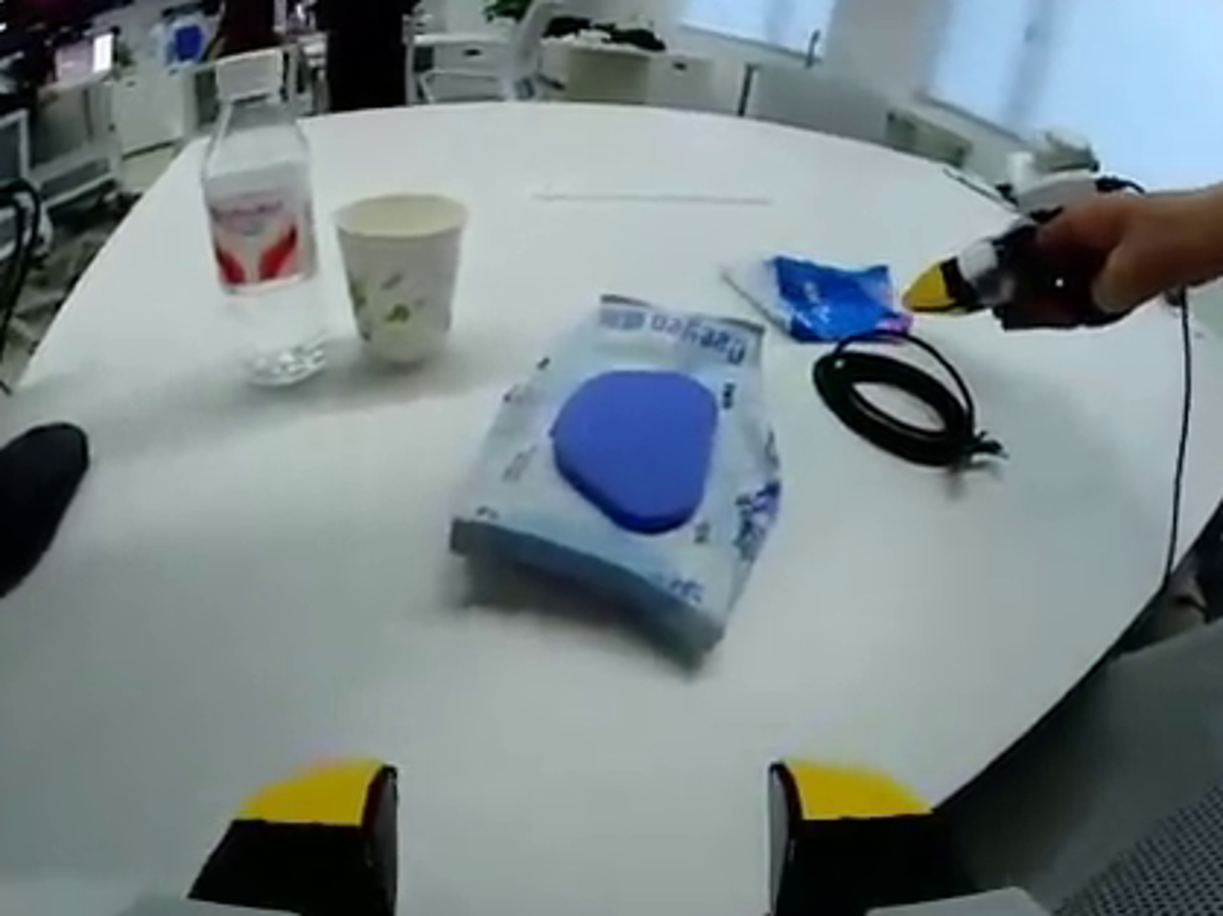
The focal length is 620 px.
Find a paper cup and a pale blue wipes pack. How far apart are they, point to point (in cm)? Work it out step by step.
Paper cup: pixel (401, 240), depth ≈ 26.0 cm
Pale blue wipes pack: pixel (614, 520), depth ≈ 24.5 cm
Difference across the image ≈ 16.1 cm
Depth difference = 26.0 - 24.5 = 1.5 cm
Distance = √(difference across the image² + depth difference²) = √(16.1² + 1.5²) = 16.2 cm
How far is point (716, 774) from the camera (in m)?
0.182
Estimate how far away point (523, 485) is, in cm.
24.4
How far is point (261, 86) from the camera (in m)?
0.199
